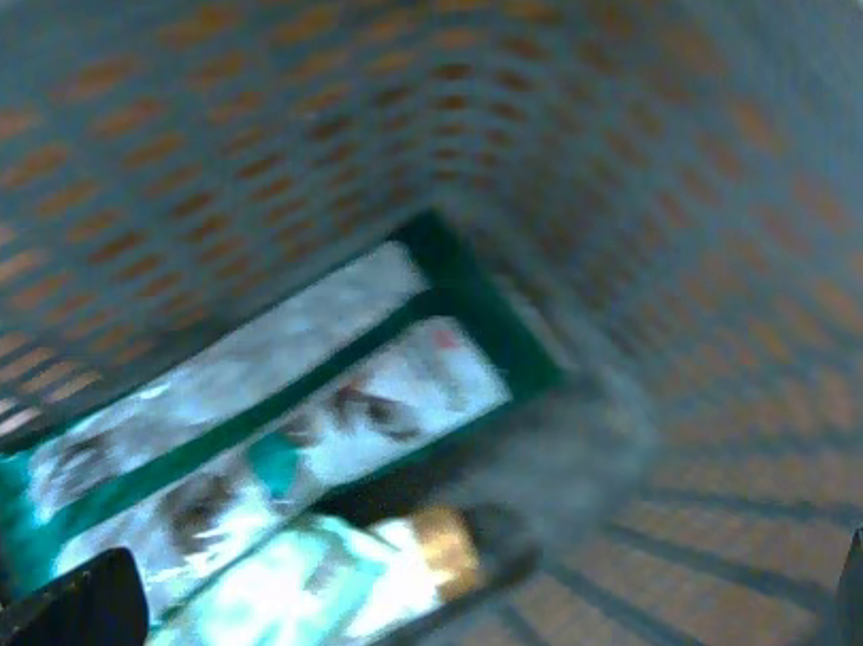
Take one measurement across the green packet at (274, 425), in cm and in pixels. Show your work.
True size ~ 30.4 cm
Edge pixels: (6, 574), (508, 297)
Size in the image = sqrt((508 - 6)**2 + (574 - 297)**2) = 573 px
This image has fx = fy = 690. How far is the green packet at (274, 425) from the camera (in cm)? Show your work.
Distance from the camera = focal length * true size / size in the image = 690 * 30.4 / 573 = 36.6 cm
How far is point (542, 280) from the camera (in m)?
0.43
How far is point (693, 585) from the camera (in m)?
0.27
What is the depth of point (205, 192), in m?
0.30
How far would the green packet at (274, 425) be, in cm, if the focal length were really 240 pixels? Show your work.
Distance from the camera = focal length * true size / size in the image = 240 * 30.4 / 573 = 12.7 cm
